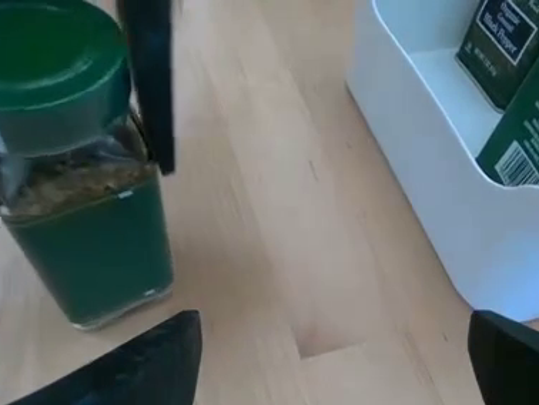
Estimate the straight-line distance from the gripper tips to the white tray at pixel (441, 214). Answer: 110 mm.
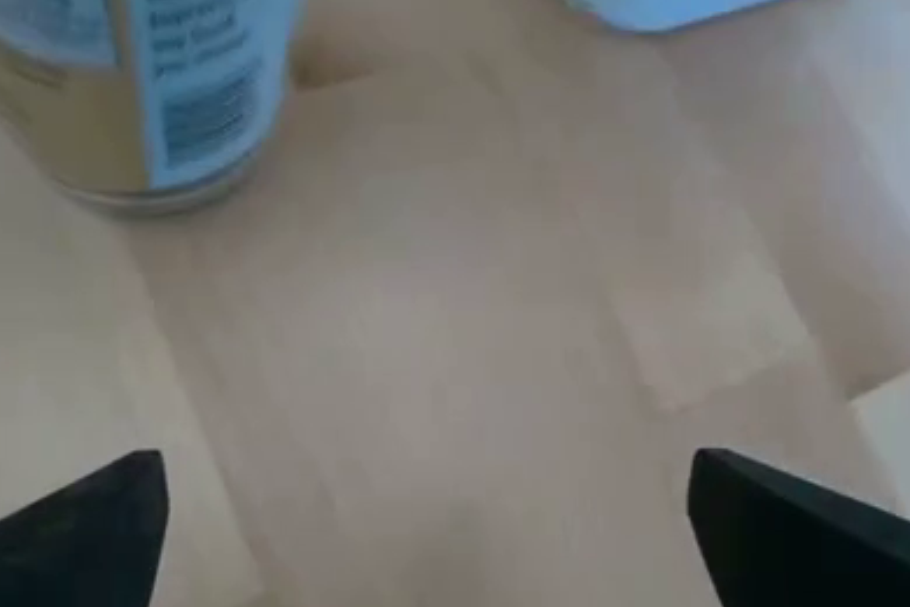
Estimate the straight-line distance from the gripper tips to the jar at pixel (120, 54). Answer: 76 mm.
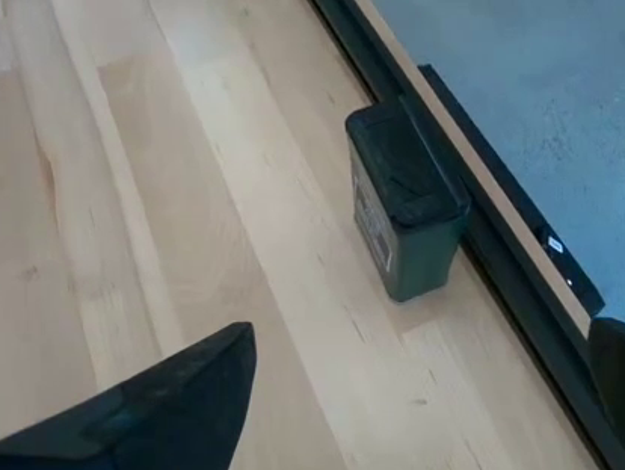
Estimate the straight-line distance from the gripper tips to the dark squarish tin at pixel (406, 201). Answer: 82 mm.
